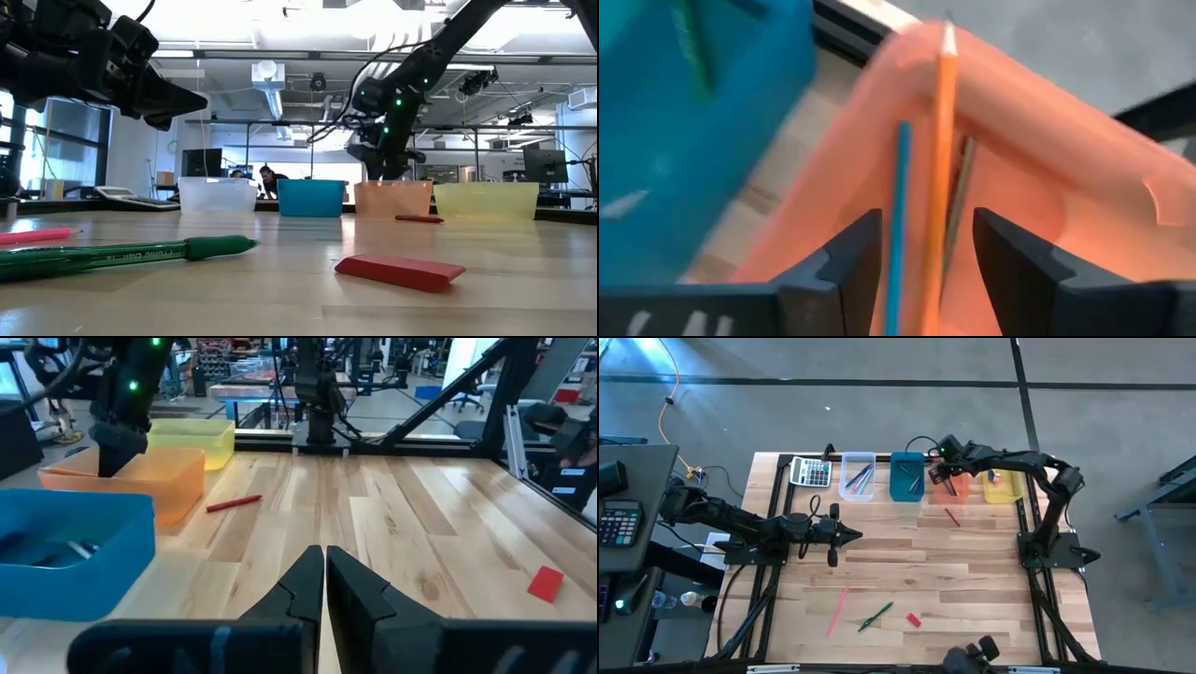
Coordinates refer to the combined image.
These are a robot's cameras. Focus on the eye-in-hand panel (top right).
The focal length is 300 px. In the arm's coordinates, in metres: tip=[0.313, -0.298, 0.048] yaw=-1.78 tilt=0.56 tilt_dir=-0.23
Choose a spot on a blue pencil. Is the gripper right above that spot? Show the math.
Blue pencil: at (897, 195)
Going straight down, the gripper lands at: (922, 224)
Gap right in the picture ≈ -0.012 m
Gap up in the picture ≈ 0.014 m
Picture right, in the arm's axes = (cos(yaw), sin(yaw)) = (cos(-1.78), sin(-1.78)) = (-0.208, -0.978)
Picture up, in the arm's axes = (-sin(yaw), cos(yaw)) = (0.978, -0.208)
Move = gap right × picture right + gap up × picture up = -0.012 × (-0.208, -0.978) + 0.014 × (0.978, -0.208) = (0.016, 0.009) m
Goal = tip + move = (0.313, -0.298) + (0.016, 0.009) = (0.329, -0.289) m
Distance to move = √(0.016² + 0.009²) = 0.018 m
Lined up (within 0.02 m)? 0.018 < 0.02, so yes
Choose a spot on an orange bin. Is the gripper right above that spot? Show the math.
Orange bin: at (1037, 177)
Going straight down, the gripper lands at: (922, 224)
Gap right in the picture ≈ 0.065 m
Gap up in the picture ≈ 0.025 m
Picture right, in the arm's axes = (cos(yaw), sin(yaw)) = (cos(-1.78), sin(-1.78)) = (-0.208, -0.978)
Picture up, in the arm's axes = (-sin(yaw), cos(yaw)) = (0.978, -0.208)
Move = gap right × picture right + gap up × picture up = 0.065 × (-0.208, -0.978) + 0.025 × (0.978, -0.208) = (0.011, -0.069) m
Goal = tip + move = (0.313, -0.298) + (0.011, -0.069) = (0.324, -0.367) m
Distance to move = √(0.011² + (-0.069)²) = 0.070 m
Lined up (within 0.02 m)? 0.070 ≥ 0.02, so no
